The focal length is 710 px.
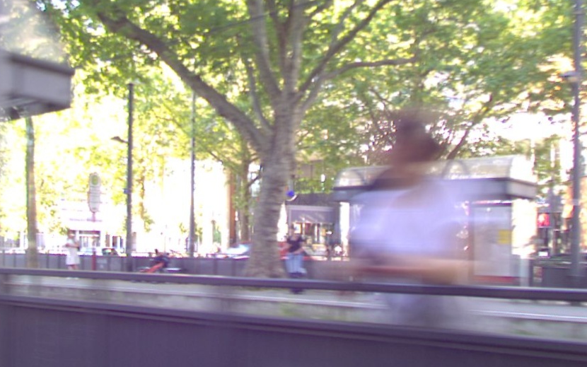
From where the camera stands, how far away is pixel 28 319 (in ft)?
40.3

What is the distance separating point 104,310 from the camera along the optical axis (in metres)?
13.7

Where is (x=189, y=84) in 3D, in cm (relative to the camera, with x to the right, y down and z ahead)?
(-289, -264, 1929)

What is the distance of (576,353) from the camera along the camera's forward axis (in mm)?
8171

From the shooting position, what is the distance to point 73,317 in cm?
1239

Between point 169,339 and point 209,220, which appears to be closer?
point 169,339

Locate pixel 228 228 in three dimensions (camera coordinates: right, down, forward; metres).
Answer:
(-6.82, 4.49, 71.45)

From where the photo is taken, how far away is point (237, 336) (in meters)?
10.3

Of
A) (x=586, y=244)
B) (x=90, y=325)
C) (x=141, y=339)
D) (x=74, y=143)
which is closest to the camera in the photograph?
(x=141, y=339)

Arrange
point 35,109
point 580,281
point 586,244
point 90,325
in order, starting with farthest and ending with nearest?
1. point 586,244
2. point 90,325
3. point 35,109
4. point 580,281

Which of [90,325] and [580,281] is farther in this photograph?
[90,325]

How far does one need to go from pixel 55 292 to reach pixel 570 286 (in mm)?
17922

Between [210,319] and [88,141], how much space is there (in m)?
33.6

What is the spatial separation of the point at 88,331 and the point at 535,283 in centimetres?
978

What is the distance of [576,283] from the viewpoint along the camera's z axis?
1886 millimetres

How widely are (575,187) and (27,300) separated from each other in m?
12.9

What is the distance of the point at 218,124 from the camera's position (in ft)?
133

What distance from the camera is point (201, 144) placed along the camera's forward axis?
130ft

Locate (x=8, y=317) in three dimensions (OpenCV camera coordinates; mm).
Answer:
(-5345, 2406, 12514)

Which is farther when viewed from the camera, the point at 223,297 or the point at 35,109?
the point at 223,297

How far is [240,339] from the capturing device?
10024 mm

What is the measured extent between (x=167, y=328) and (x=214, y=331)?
85 cm

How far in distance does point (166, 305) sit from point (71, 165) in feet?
105
